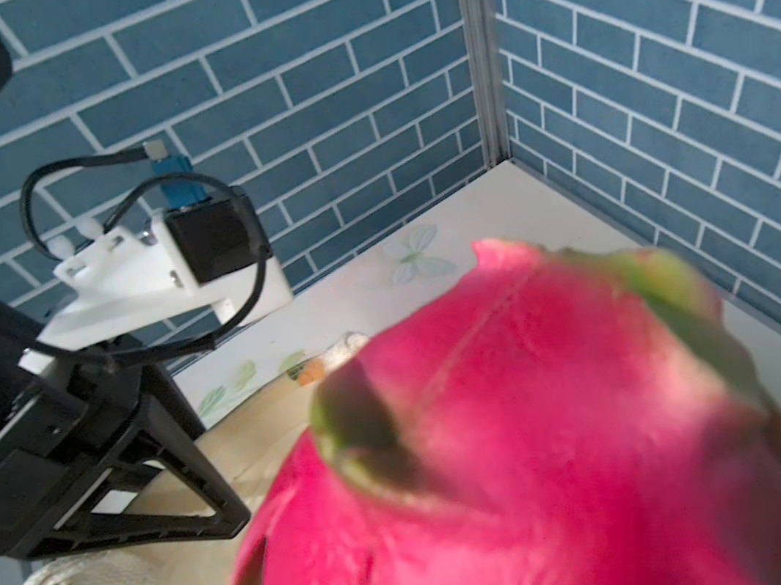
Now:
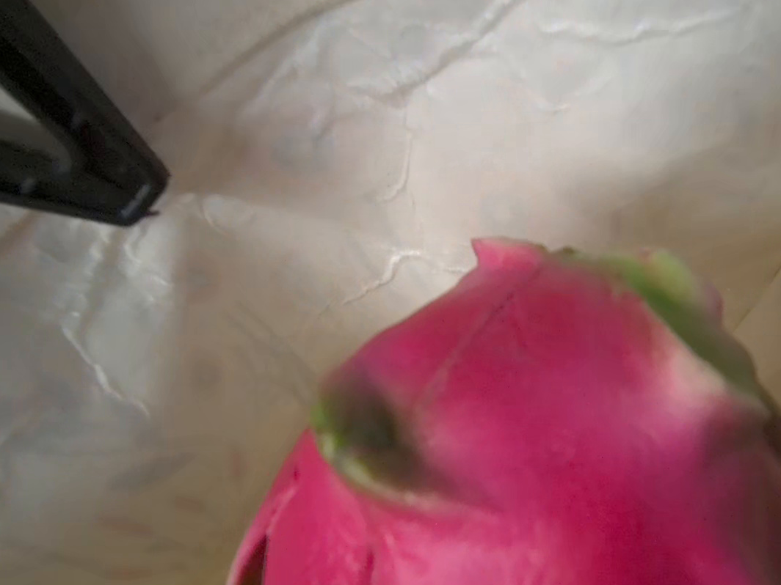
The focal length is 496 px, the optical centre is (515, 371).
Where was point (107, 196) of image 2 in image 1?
moved
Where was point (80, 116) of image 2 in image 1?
moved
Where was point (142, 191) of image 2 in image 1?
moved
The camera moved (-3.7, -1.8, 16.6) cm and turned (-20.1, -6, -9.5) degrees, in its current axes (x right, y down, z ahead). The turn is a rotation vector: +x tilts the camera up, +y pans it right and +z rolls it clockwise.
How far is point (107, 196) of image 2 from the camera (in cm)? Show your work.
Same point in image 1: it moved, so can't triangulate
Depth ≈ 9.9 cm
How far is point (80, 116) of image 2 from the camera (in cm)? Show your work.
Same point in image 1: it moved, so can't triangulate
Depth ≈ 8.6 cm
